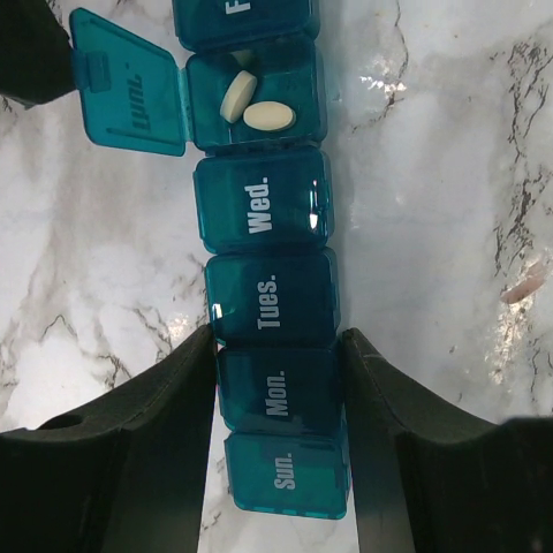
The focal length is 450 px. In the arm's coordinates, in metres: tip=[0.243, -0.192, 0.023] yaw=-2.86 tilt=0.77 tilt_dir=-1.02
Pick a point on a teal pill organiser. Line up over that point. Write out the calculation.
Teal pill organiser: at (265, 220)
Going straight down, the gripper lands at: (282, 338)
Offset right in the picture ≈ 0.001 m
Offset up in the picture ≈ 0.038 m
Picture right, in the arm's axes = (cos(yaw), sin(yaw)) = (cos(-2.86), sin(-2.86)) = (-0.961, -0.278)
Picture up, in the arm's axes = (-sin(yaw), cos(yaw)) = (0.278, -0.961)
Move = offset right * picture right + offset up * picture up = 0.001 * (-0.961, -0.278) + 0.038 * (0.278, -0.961) = (0.010, -0.037) m
Target = tip + move = (0.243, -0.192) + (0.010, -0.037) = (0.253, -0.229) m
Length of the move = sqrt(0.010^2 + (-0.037)^2) = 0.038 m
Lined up before moving (within 0.02 m)? 0.038 >= 0.02, so no
